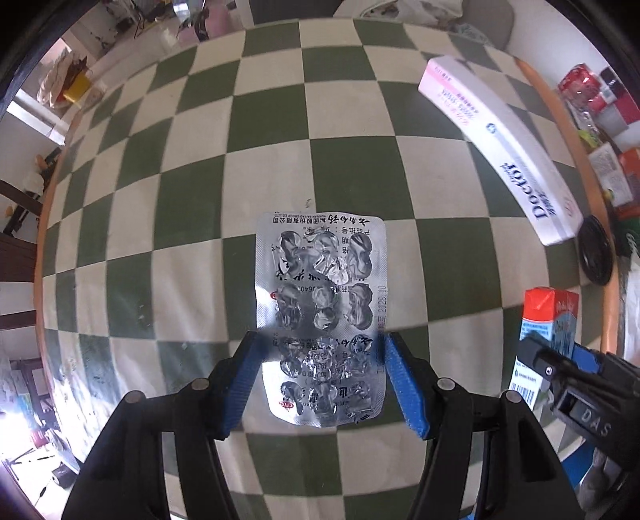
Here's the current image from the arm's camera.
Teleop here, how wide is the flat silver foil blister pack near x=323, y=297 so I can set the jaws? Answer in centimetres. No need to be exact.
Approximately 7 centimetres.
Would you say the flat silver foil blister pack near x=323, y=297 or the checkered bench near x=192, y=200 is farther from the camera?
The checkered bench.
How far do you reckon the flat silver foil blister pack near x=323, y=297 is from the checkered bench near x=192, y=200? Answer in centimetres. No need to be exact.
Approximately 17 centimetres.
